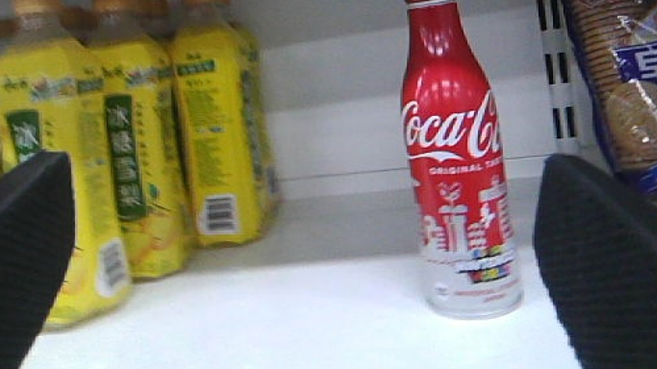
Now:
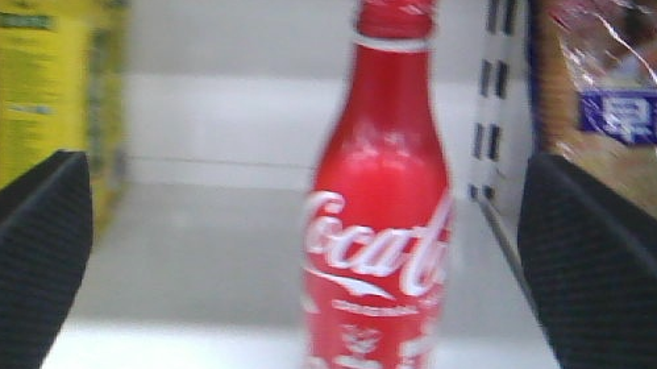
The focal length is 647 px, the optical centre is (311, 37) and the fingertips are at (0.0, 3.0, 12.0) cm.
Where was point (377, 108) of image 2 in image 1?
[427, 43]
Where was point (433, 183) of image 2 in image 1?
[475, 83]
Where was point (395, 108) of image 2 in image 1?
[439, 40]
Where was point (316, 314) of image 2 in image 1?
[420, 186]
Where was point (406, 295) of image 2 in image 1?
[472, 157]
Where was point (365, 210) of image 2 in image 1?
[433, 105]
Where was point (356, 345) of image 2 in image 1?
[448, 196]
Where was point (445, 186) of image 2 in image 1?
[485, 85]
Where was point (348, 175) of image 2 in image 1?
[418, 89]
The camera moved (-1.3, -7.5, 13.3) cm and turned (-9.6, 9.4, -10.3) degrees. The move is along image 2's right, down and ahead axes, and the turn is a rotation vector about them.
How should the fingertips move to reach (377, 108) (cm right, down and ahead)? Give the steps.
Same point in image 1: (427, 43)
Lens distortion: small
With the camera's turn undone = (427, 43) rotated by (9.6, -9.4, 10.3) degrees = (327, -54)
Shift in y = -54 - 108 = -162 px
Pixels from centre = -54 - 37 = -91 px
Depth = (focal length * move down - pixels from centre * move ahead) / shift = (647 * (-7.5) - (-91) * 13.3) / (-162) = (-4852.5 - (-1210.3)) / (-162) = -3642.2 / (-162) = 22.5 cm
Right of the camera = (x - centre x) * depth / focal length = (377 - 311) * 22.5 / 647 = 2.3 cm
Down from the camera = (y - centre y) * depth / focal length = (108 - 37) * 22.5 / 647 = 2.5 cm
From the fingertips = (right, down, depth) - fingertips = (2.3, 2.5, 22.5) - (0.0, 3.0, 12.0) = (2.3, -0.5, 10.5) cm
Between the fingers? no
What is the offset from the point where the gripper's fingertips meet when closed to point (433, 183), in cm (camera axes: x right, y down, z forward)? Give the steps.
Same point in image 1: (475, 83)
Lens distortion: small
With the camera's turn undone = (475, 83) rotated by (9.6, -9.4, 10.3) degrees = (365, -7)
Shift in y = -7 - 183 = -190 px
Pixels from centre = -7 - 37 = -44 px
Depth = (focal length * move down - pixels from centre * move ahead) / shift = (647 * (-7.5) - (-44) * 13.3) / (-190) = (-4852.5 - (-585.2)) / (-190) = -4267.3 / (-190) = 22.5 cm
Right of the camera = (x - centre x) * depth / focal length = (433 - 311) * 22.5 / 647 = 4.2 cm
Down from the camera = (y - centre y) * depth / focal length = (183 - 37) * 22.5 / 647 = 5.1 cm
From the fingertips = (right, down, depth) - fingertips = (4.2, 5.1, 22.5) - (0.0, 3.0, 12.0) = (4.2, 2.1, 10.5) cm
Between the fingers? no
